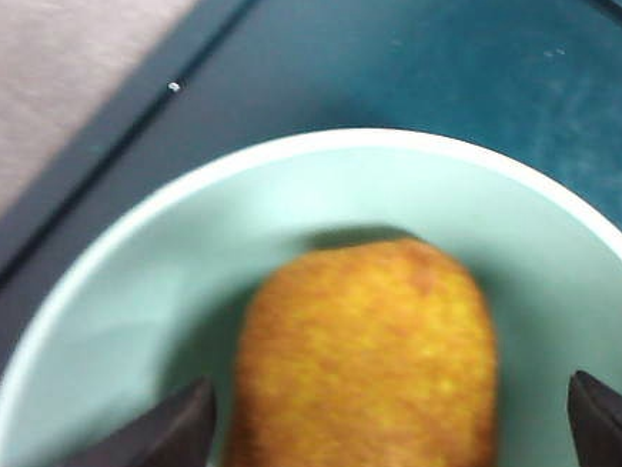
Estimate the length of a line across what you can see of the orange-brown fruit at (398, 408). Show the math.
Actual size ≈ 5.0 cm
Opposite edges: (232, 405), (495, 410)
Size in pixels = sqrt((495 - 232)^2 + (410 - 405)^2) = 263 px
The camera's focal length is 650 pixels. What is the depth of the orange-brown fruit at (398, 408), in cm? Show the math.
Distance = focal length * actual size / size in pixels = 650 * 5.0 / 263 = 12.4 cm
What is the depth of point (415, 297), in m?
0.12
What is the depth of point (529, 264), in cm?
13.0
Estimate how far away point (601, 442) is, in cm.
10.6
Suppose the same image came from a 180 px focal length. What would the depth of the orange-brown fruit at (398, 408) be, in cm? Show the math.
Distance = focal length * actual size / size in pixels = 180 * 5.0 / 263 = 3.4 cm
